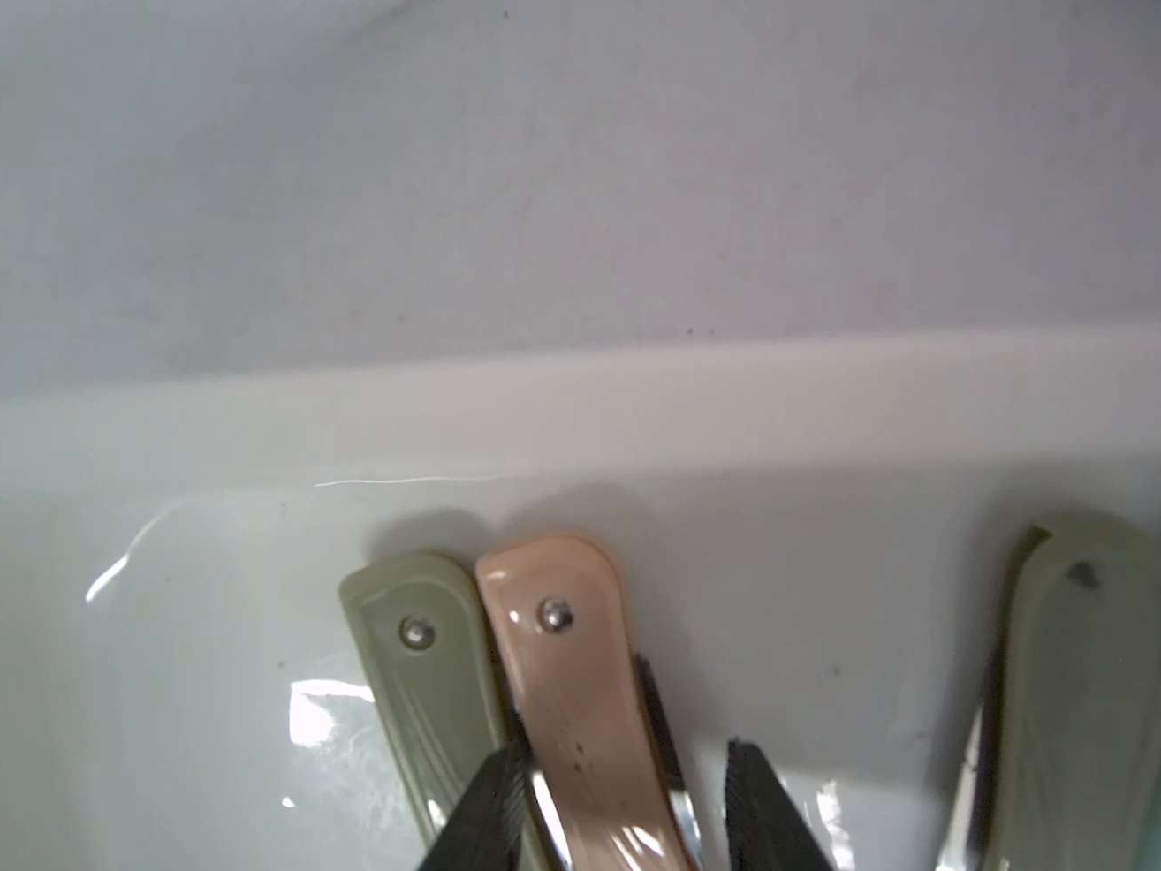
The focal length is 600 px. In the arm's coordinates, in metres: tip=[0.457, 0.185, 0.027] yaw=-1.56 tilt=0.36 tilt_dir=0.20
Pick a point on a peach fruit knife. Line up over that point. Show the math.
Peach fruit knife: at (585, 702)
Where the gripper would land: (628, 783)
Error right in the image ≈ -0.007 m
Error up in the image ≈ 0.012 m
Image right, in the arm's axes = (cos(yaw), sin(yaw)) = (cos(-1.56), sin(-1.56)) = (0.011, -1.000)
Image up, in the arm's axes = (-sin(yaw), cos(yaw)) = (1.000, 0.011)
Move = error right × image right + error up × image up = -0.007 × (0.011, -1.000) + 0.012 × (1.000, 0.011) = (0.012, 0.007) m
Goal = tip + move = (0.457, 0.185) + (0.012, 0.007) = (0.469, 0.192) m
Length of the move = √(0.012² + 0.007²) = 0.014 m
Lined up before moving (within 0.02 m)? 0.014 < 0.02, so yes
